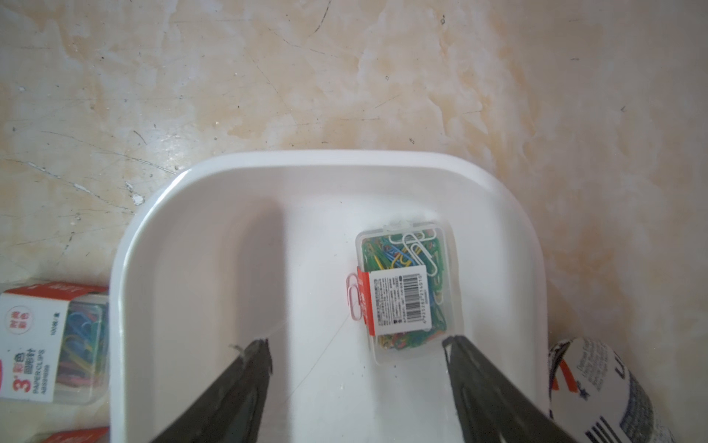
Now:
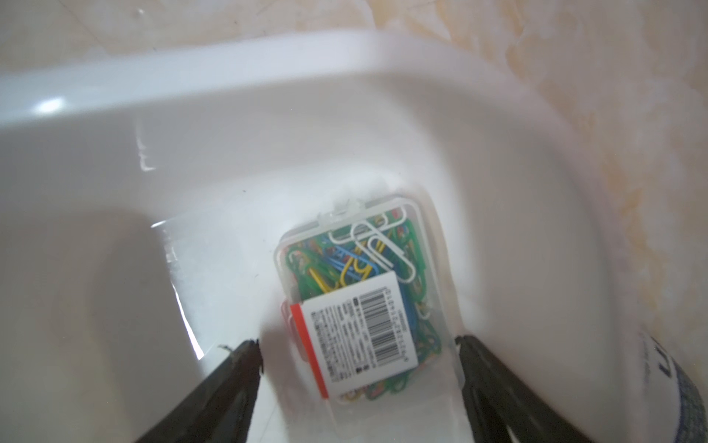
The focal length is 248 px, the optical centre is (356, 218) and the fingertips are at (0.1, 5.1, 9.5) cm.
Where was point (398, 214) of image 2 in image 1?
[431, 233]
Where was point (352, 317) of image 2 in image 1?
[397, 287]
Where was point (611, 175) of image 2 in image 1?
[591, 234]
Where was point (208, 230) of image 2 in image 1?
[313, 219]
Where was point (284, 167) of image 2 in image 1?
[366, 192]
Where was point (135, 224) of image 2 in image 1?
[272, 208]
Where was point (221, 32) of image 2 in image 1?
[352, 114]
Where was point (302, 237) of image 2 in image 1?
[372, 235]
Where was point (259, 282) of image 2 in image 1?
[338, 257]
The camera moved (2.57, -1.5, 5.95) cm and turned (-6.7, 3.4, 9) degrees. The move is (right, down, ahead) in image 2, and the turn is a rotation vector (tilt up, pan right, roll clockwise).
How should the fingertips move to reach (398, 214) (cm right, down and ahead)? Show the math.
In image 1: (431, 233)
Lens distortion: small
Corrected for the turn = (431, 233) rotated by (6.7, -3.4, -9) degrees = (415, 193)
Disparity in y = 193 − 214 = -21 px
Pixels from centre = 193 − 218 = -25 px
Depth = (focal length × move down − pixels from centre × move ahead) ÷ disparity = (248 × (-1.5) − (-25) × 5.95) ÷ (-21) = (-372 − (-148.75)) ÷ (-21) = -223.25 ÷ (-21) = 10.6 cm
Right of the camera = (x − centre x) × depth ÷ focal length = (398 − 356) × 10.6 ÷ 248 = 1.8 cm
Down from the camera = (y − centre y) × depth ÷ focal length = (214 − 218) × 10.6 ÷ 248 = -0.2 cm
Offset = (right, down, depth) − fingertips = (1.8, -0.2, 10.6) − (0.1, 5.1, 9.5) = (1.7, -5.3, 1.1) cm
Between the fingers? no
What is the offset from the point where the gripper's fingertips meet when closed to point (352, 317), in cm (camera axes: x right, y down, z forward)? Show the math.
In image 1: (397, 287)
Lens distortion: small
Corrected for the turn = (397, 287) rotated by (6.7, -3.4, -9) degrees = (389, 250)
Disparity in y = 250 − 317 = -67 px
Pixels from centre = 250 − 218 = 32 px
Depth = (focal length × move down − pixels from centre × move ahead) ÷ disparity = (248 × (-1.5) − 32 × 5.95) ÷ (-67) = (-372 − 190.4) ÷ (-67) = -562.4 ÷ (-67) = 8.4 cm
Right of the camera ≈ -0.1 cm
Down from the camera ≈ 3.1 cm
Offset = (right, down, depth) − fingertips = (-0.1, 3.1, 8.4) − (0.1, 5.1, 9.5) = (-0.2, -2.0, -1.1) cm
Between the fingers? no
